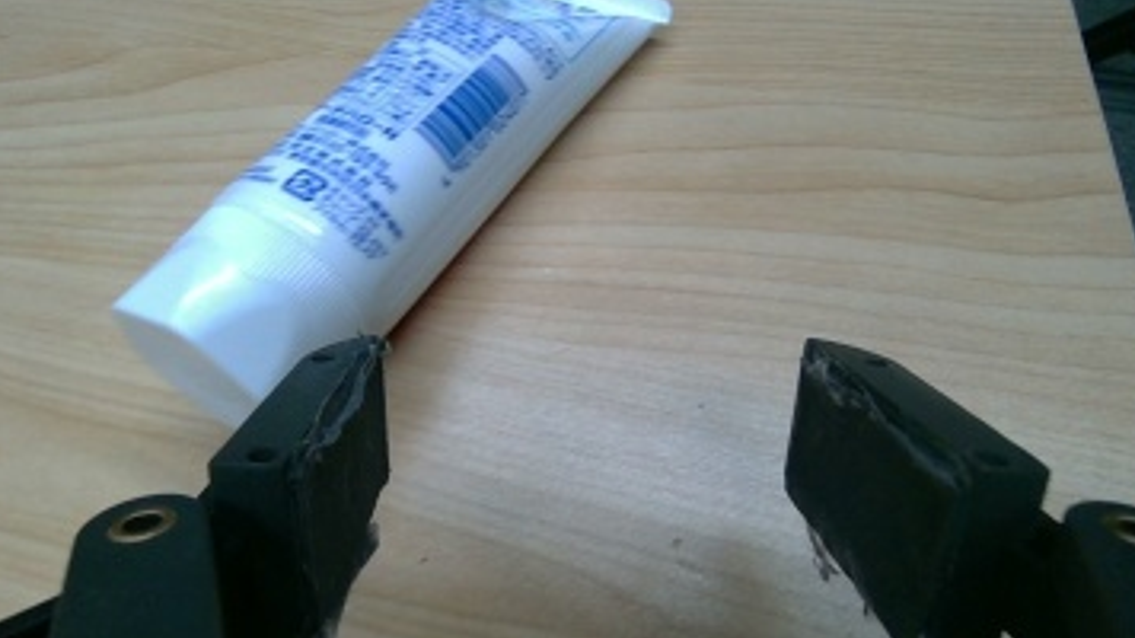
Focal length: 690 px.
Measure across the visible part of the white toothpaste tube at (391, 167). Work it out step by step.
True span ≈ 3.7 cm
Endpoints: (325, 101), (463, 238)
Span in the image = sqrt((463 - 325)^2 + (238 - 101)^2) = 194 px
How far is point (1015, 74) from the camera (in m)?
0.17
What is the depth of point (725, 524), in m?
0.12
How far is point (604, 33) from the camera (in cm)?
17.1
